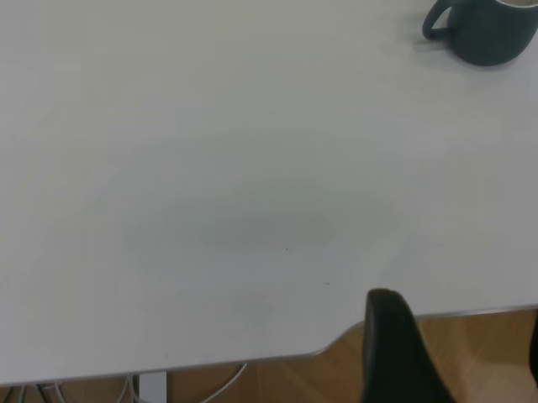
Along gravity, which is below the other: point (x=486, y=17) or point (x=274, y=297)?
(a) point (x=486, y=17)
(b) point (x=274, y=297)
(b) point (x=274, y=297)
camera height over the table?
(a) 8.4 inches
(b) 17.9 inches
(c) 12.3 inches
(b) 17.9 inches
